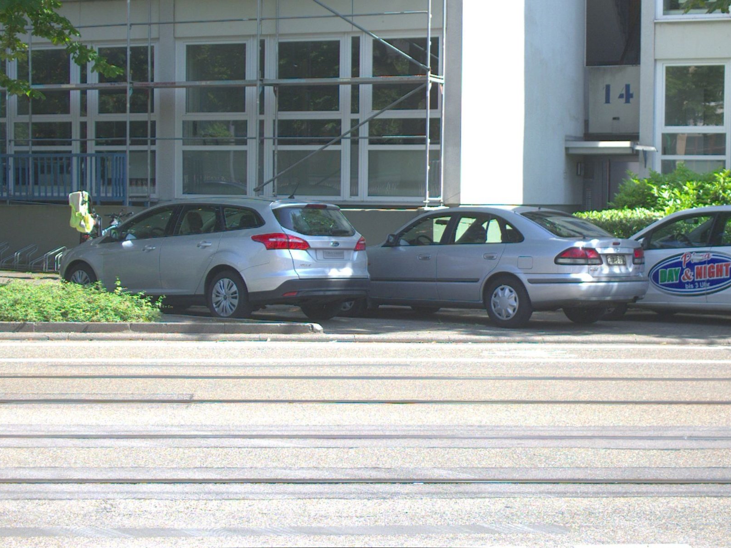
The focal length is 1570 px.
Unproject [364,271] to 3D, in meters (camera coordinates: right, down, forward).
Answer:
(-0.01, -0.03, 18.30)

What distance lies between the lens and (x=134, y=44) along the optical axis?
28.8 meters

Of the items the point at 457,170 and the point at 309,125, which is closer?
the point at 457,170

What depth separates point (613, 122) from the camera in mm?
33219

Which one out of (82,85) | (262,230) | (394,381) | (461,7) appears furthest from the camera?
(82,85)

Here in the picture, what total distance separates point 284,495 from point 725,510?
7.17ft

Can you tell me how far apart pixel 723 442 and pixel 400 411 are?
7.59 feet

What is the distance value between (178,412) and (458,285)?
8528 mm

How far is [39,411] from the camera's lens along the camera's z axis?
10.7m

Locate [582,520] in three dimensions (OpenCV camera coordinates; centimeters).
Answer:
(104, 117, 750)

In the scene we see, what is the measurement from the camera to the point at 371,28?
26.8 m

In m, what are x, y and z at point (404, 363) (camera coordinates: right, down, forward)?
(0.35, 0.80, 14.01)

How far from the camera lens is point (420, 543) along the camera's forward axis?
708 cm

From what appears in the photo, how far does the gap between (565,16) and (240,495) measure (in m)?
24.2

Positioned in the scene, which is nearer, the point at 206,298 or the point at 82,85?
the point at 206,298

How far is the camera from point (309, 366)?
1387 cm

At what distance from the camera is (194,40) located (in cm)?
2826

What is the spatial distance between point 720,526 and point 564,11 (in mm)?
24431

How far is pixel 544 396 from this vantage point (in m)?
11.8

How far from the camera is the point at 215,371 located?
13206 mm

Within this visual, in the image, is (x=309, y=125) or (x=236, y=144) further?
(x=309, y=125)

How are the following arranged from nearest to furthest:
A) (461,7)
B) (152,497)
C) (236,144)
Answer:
(152,497) → (461,7) → (236,144)

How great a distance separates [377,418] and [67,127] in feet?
81.3
